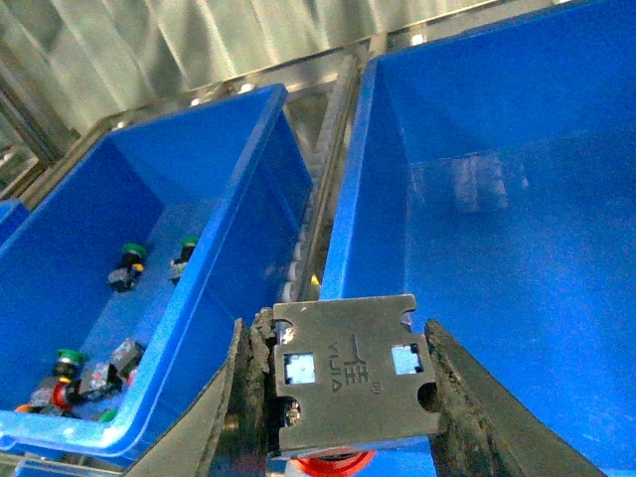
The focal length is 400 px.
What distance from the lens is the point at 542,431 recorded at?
64mm

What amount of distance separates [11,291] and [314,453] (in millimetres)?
563

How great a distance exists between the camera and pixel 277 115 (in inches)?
20.62

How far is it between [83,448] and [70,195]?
45.4cm

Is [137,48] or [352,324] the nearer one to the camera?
[352,324]

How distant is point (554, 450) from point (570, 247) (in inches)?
17.24

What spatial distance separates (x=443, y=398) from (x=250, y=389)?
0.038m

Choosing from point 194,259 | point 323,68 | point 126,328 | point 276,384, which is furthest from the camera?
point 323,68

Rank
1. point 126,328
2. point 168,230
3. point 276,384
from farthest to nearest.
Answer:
point 168,230, point 126,328, point 276,384

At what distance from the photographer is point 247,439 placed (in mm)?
66

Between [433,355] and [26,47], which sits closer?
[433,355]

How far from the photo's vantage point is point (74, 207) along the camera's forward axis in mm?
595

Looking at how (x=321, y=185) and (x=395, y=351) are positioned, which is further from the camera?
(x=321, y=185)

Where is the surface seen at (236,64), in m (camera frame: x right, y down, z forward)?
(-0.243, -0.533, 1.172)

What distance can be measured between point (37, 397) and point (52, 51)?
3.970ft

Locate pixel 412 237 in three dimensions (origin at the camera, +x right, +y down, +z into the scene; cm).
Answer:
(12.3, -0.8, 51.0)

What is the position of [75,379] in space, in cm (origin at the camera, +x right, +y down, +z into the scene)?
(-31.1, 17.5, 50.2)

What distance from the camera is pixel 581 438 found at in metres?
0.307

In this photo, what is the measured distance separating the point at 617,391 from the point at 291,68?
3.329ft

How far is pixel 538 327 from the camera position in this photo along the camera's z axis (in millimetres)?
378

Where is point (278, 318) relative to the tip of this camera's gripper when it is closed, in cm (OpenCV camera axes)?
(-1.6, -0.6, -1.3)

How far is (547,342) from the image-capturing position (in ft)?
1.199

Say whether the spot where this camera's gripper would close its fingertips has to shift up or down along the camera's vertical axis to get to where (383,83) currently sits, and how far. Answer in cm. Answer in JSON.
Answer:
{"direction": "up", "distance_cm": 22.8}

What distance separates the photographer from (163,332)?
12.00 inches

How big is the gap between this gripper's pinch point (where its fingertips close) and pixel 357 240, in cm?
21.9

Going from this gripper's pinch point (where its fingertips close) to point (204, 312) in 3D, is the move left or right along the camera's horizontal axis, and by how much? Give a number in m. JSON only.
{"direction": "left", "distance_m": 0.107}

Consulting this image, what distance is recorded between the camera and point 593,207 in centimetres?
45.1
